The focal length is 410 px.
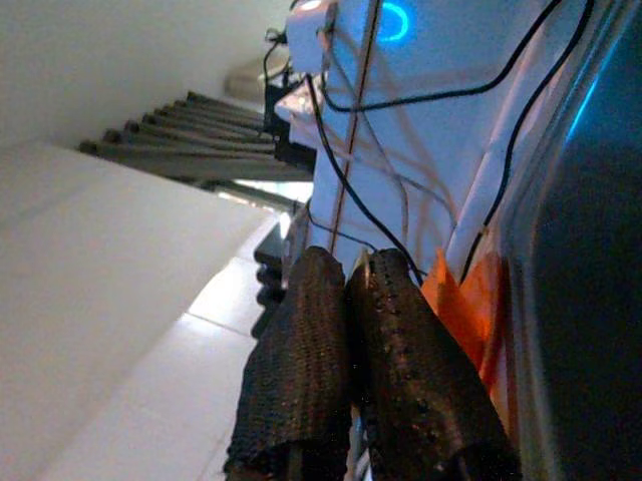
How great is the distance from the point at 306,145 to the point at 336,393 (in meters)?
0.54

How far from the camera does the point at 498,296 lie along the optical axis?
0.34 metres

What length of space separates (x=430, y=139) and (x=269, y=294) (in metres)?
0.49

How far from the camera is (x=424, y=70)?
0.45 m

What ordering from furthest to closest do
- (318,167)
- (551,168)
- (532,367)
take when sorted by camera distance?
(318,167) > (551,168) > (532,367)

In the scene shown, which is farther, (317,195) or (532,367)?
(317,195)

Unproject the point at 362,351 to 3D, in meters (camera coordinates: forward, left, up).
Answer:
(0.071, -0.008, -0.021)

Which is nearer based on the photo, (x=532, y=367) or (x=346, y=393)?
(x=346, y=393)

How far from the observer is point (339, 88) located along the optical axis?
18.02 inches

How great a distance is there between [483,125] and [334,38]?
197mm

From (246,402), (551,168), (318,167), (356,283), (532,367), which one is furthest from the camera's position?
(318,167)

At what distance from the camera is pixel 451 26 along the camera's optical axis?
1.356 ft

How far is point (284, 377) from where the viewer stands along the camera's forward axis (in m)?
0.06

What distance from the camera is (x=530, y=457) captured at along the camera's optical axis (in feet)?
0.73

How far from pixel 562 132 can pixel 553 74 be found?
7.9 cm

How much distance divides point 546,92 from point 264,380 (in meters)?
0.45

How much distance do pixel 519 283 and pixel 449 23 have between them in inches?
10.79

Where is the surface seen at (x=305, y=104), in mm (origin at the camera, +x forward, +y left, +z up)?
(503, 18, 165)

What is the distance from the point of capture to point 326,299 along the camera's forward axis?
0.07 meters

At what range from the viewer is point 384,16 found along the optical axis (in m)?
0.43

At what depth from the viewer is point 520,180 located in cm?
41.8

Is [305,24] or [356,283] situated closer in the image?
[356,283]

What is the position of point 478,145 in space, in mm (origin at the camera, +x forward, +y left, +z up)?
(476, -191, 107)
